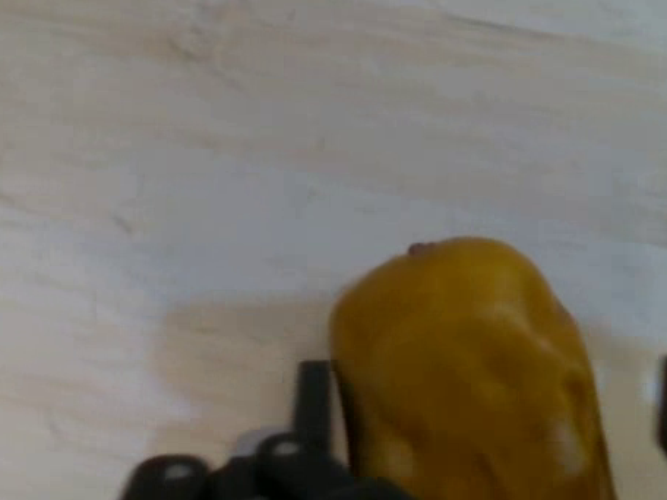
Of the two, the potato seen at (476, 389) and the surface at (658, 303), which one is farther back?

surface at (658, 303)

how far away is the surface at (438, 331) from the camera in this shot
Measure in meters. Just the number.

0.180

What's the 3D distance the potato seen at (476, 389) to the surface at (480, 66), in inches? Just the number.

3.8

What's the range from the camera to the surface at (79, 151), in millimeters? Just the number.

236

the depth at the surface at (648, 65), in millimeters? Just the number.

231

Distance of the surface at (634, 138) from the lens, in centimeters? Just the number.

22.9

